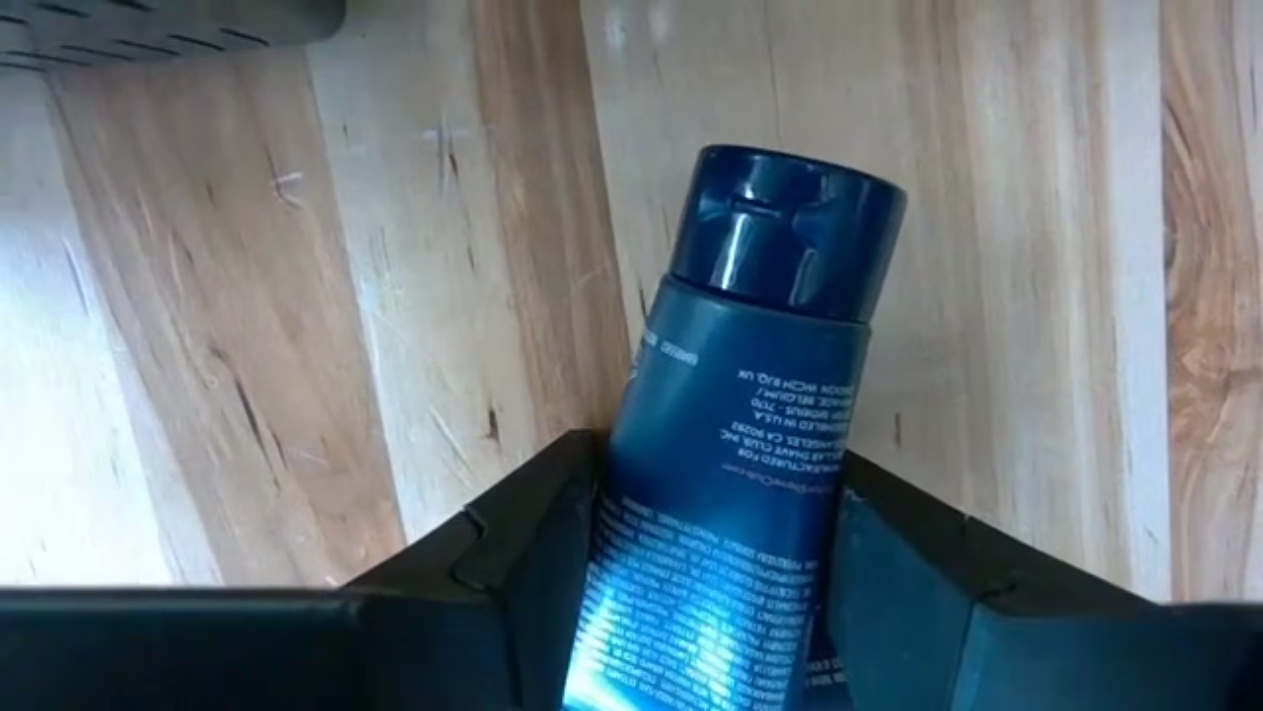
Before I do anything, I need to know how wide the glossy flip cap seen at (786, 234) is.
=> approx. 18 mm
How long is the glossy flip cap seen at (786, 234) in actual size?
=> approx. 26 mm
